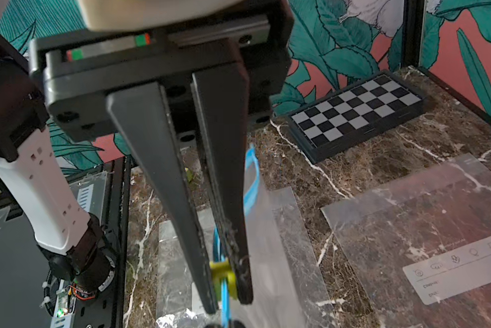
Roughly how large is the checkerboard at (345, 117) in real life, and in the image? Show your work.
Physical size ~ 24.6 cm
Edges: (296, 141), (409, 88)
Size in pixels = sqrt((409 - 296)**2 + (141 - 88)**2) = 125 px
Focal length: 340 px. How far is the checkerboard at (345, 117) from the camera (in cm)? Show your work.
Depth = focal length * physical size / size in pixels = 340 * 24.6 / 125 = 66.9 cm
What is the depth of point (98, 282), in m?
0.577
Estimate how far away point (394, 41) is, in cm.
79.5
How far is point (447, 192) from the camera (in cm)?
53.9
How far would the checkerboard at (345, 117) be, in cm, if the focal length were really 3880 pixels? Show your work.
Depth = focal length * physical size / size in pixels = 3880 * 24.6 / 125 = 763.6 cm
